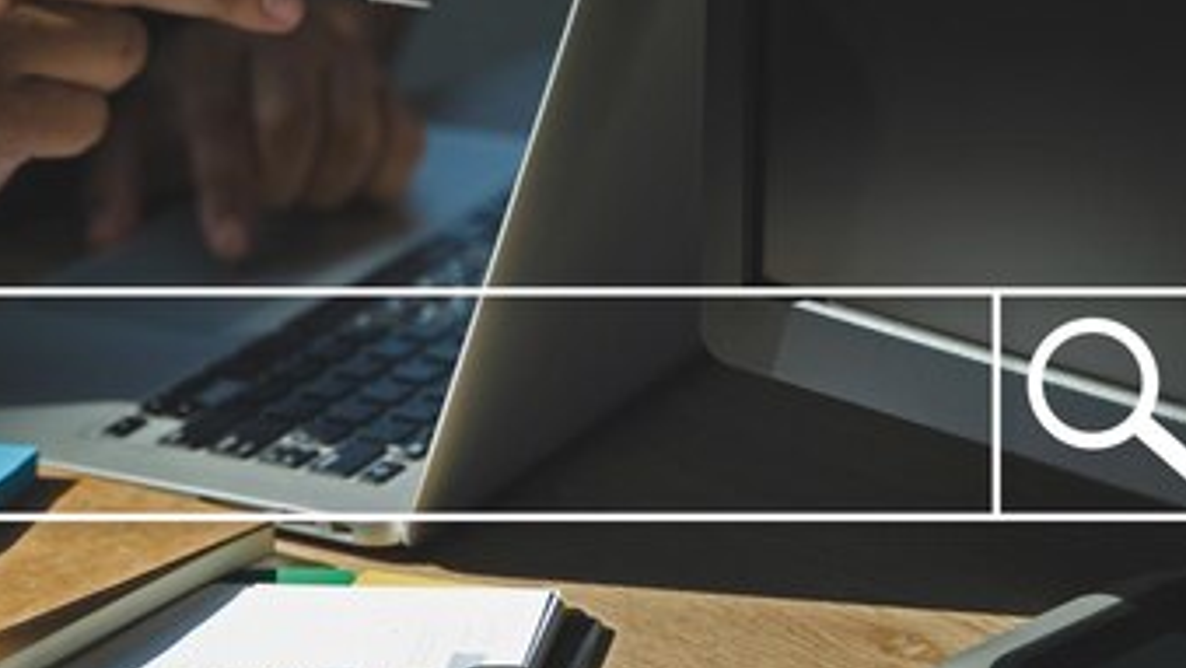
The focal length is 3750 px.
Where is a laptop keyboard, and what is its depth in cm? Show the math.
Location: (337, 372)
Edges: (106, 435), (505, 208)
Size in the image = √((505 - 106)² + (435 - 208)²) = 459 px
Physical size ≈ 13.7 cm
Distance = focal length × physical size / size in the image = 3750 × 13.7 / 459 = 111.9 cm
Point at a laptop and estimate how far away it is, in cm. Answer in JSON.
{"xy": [383, 358], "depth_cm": 114.2}
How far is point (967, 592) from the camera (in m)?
1.02
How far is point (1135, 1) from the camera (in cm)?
91.3
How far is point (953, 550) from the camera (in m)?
1.04
